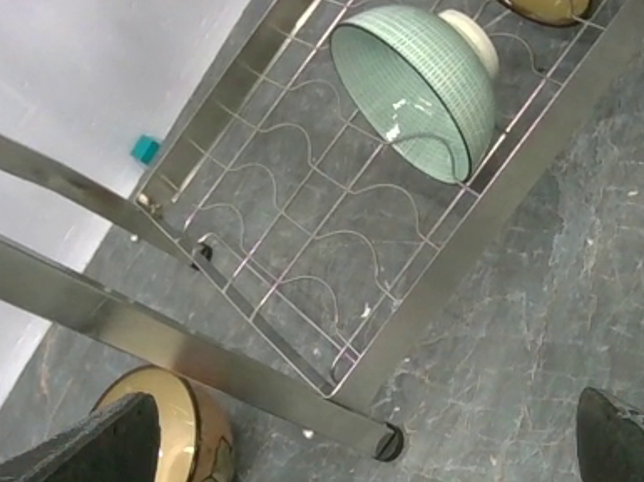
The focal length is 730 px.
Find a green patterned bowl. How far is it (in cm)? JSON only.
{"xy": [414, 56], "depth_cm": 35.7}
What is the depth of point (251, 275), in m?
0.570
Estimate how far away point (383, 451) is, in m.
0.434
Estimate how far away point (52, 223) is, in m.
0.712
